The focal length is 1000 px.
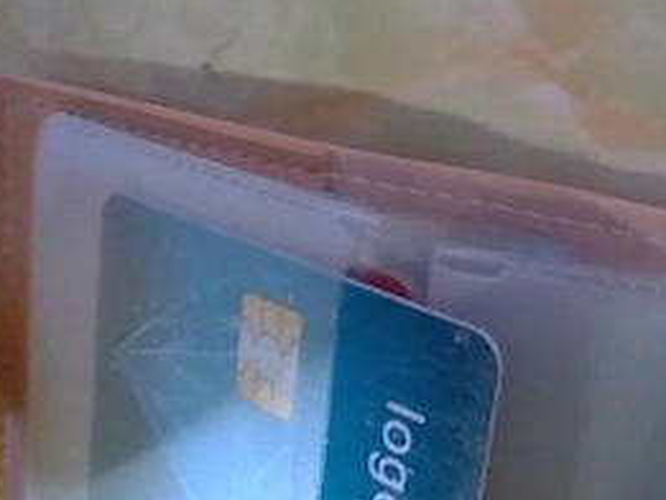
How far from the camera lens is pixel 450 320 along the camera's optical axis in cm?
9.6

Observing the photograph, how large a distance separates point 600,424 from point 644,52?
0.034 meters

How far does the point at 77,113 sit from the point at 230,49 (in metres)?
0.026

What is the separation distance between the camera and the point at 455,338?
0.314ft

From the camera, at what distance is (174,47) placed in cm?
12.1

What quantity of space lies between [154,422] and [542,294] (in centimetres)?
5.6

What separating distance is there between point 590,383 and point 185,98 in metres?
0.059

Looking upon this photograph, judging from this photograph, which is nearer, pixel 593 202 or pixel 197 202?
pixel 593 202

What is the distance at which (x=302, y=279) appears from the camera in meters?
0.108

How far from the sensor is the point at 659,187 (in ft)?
0.279

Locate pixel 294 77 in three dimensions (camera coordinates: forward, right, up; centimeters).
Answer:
(11.0, -0.4, 1.8)

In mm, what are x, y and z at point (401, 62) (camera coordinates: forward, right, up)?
(101, 7, 19)

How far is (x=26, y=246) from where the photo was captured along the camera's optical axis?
0.139 metres

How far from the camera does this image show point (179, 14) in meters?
0.119

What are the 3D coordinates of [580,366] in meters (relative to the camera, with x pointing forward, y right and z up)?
(0.090, 0.023, -0.011)

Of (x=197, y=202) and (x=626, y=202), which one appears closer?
(x=626, y=202)

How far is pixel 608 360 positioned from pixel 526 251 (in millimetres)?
13

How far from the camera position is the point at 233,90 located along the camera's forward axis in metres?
0.116

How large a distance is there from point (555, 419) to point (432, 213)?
2.4 cm

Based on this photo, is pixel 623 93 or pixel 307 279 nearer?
pixel 623 93

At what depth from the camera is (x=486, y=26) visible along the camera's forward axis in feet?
0.310
